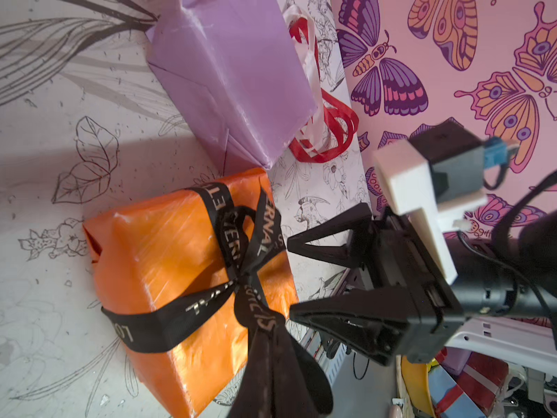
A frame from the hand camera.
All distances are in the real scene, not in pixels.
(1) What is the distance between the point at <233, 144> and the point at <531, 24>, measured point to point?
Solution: 22.5 inches
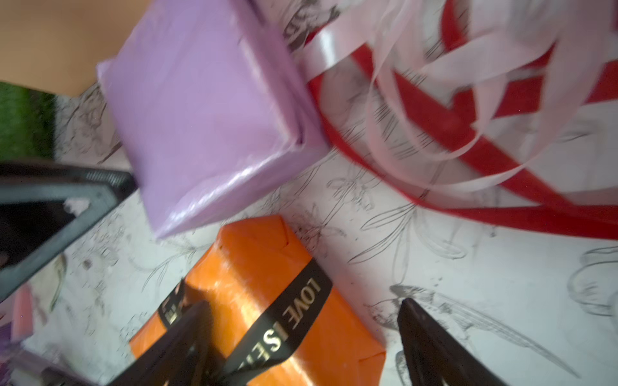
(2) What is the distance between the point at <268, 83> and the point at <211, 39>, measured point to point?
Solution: 1.8 inches
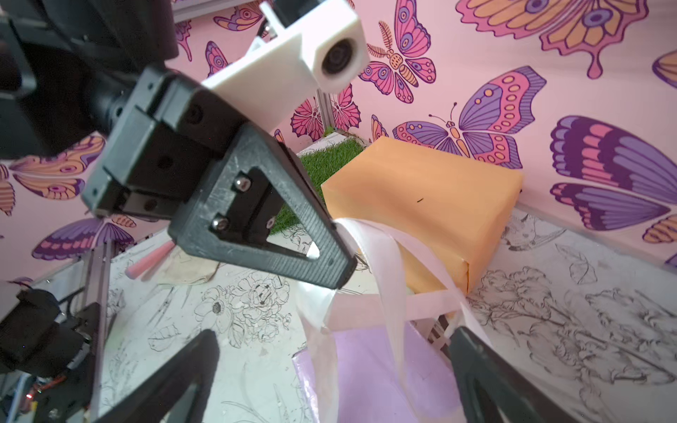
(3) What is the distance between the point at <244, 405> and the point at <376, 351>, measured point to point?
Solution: 7.8 inches
